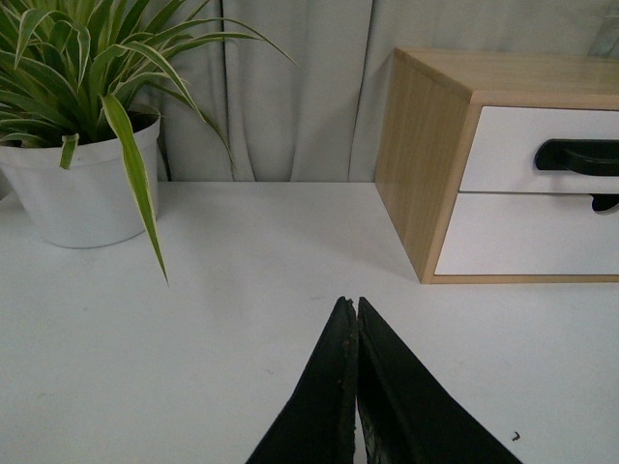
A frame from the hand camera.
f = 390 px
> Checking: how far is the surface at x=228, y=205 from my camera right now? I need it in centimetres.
About 57.3 centimetres.
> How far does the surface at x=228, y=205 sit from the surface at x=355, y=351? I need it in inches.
About 20.3 inches.
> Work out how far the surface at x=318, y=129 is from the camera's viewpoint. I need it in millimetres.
About 571 millimetres.
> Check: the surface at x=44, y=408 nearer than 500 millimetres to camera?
Yes.
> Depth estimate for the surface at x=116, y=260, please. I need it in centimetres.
About 44.5 centimetres.
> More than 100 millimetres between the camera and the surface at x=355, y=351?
No.
